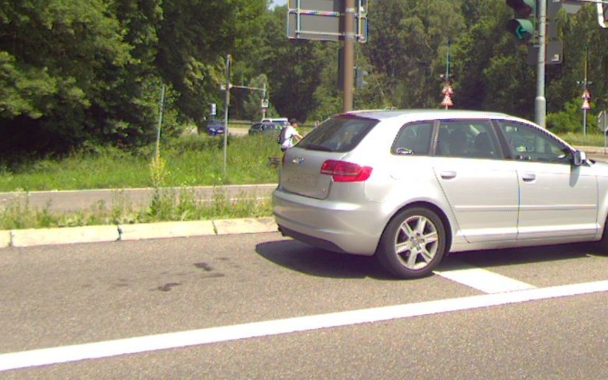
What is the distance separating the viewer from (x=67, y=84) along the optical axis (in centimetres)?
2230

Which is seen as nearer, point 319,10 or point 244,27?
point 319,10

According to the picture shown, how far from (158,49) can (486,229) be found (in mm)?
26198

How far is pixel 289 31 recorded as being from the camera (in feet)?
68.7

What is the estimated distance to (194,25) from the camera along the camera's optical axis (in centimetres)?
3598

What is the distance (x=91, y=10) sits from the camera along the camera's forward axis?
22495mm

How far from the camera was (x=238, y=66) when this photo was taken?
35.1 meters

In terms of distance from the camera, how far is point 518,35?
35.7 feet

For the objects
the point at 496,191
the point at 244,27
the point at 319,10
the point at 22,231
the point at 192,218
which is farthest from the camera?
the point at 244,27

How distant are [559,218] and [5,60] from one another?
1749 centimetres

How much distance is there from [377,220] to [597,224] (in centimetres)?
251

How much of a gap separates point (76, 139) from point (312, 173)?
23157mm

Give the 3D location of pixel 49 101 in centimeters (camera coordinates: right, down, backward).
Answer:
(-830, -286, -2617)

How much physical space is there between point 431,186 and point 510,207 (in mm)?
1006

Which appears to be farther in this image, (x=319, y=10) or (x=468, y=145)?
(x=319, y=10)

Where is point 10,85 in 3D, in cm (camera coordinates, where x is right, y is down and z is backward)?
(-774, -273, -2117)

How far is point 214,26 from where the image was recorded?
124ft

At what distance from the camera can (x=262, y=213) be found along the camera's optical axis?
6365 millimetres

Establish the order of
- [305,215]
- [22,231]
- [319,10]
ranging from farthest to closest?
[319,10], [22,231], [305,215]

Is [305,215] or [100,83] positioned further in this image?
[100,83]

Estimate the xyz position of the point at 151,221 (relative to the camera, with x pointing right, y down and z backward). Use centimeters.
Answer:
(-160, 30, -847)

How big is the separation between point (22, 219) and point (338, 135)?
3.67 m

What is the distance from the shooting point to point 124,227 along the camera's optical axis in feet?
27.2
